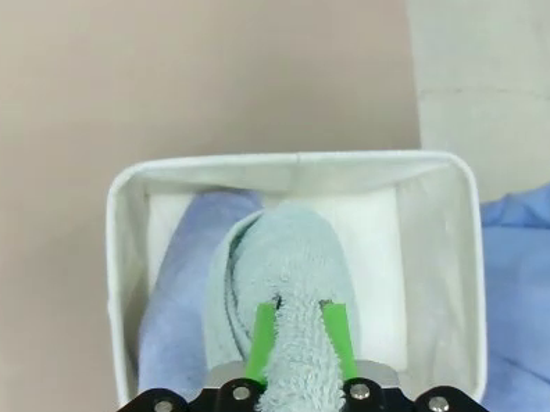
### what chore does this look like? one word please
tidying

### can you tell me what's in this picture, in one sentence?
a gripper with green fingers holds a fluffy pale green towel over a white fabric-lined bin that has a blue folded cloth in it, with more blue fabric off to the right.

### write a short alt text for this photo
a gripper holding a soft towel at a white bin.

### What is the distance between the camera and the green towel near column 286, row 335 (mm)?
Around 123 millimetres.

